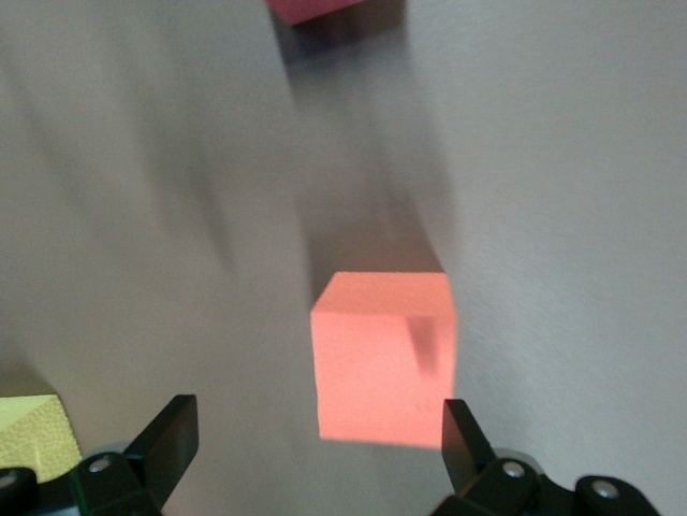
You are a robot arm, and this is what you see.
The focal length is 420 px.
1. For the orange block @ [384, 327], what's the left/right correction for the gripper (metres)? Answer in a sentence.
With respect to the gripper tips, the lateral displacement of the orange block @ [384, 327] is 0.026 m right.
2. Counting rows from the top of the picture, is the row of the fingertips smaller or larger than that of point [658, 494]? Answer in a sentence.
The row number is smaller for the fingertips.
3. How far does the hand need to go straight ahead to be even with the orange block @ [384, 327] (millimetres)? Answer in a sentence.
Along the gripper's pointing direction, the orange block @ [384, 327] lies ahead of the fingertips by 11 mm.
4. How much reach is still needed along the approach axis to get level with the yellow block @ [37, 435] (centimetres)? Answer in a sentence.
Depth-wise, along the approach, the yellow block @ [37, 435] lies in front of the fingers by 9.7 cm.
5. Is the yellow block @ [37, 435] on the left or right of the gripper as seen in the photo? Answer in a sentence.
Relative to the gripper, the yellow block @ [37, 435] is on the left.
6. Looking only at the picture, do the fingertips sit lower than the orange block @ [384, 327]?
Yes.
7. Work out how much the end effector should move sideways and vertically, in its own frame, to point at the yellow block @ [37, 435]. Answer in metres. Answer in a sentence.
In gripper coordinates, pointing the fingers straight at the yellow block @ [37, 435] calls for a shift of 0.190 m left and 0.058 m down.
